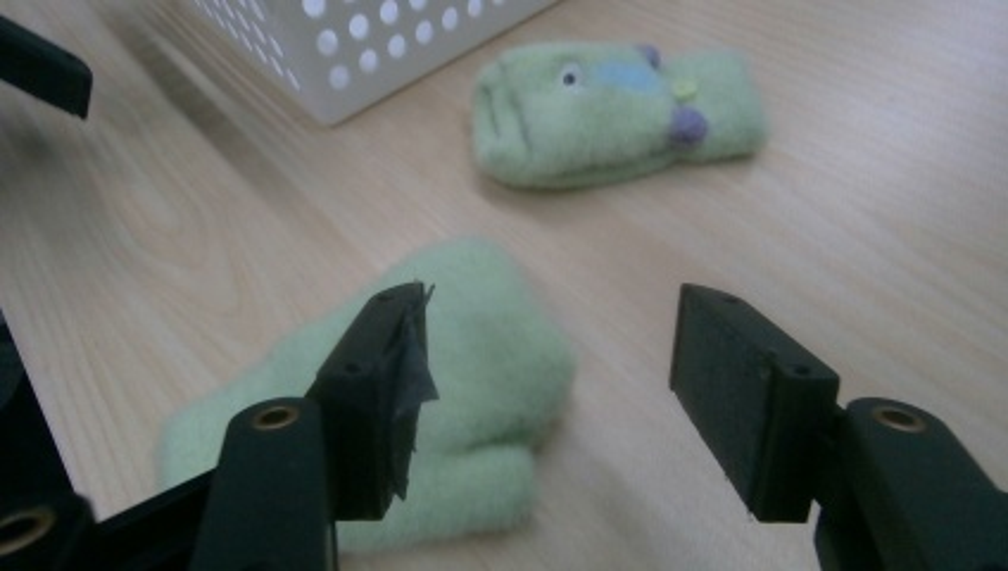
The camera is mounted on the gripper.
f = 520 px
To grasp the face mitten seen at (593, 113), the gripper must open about 0.055 m.
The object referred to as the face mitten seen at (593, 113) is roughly 0.111 m long.
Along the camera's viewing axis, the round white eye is 0.202 m out.
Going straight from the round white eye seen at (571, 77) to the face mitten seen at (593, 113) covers 0.025 m.
